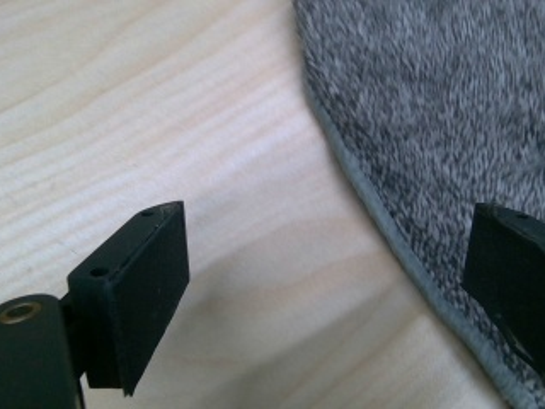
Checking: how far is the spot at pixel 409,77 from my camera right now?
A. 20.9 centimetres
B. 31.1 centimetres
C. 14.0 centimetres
C
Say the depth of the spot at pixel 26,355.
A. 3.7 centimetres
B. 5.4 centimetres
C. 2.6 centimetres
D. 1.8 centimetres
B
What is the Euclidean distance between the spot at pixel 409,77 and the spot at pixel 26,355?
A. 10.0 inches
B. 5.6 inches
B
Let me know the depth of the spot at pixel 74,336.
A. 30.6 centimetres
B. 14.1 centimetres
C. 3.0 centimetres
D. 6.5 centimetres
D
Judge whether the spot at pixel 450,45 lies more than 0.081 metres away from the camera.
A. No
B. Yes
B
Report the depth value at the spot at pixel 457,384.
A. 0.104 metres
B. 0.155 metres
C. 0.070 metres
A
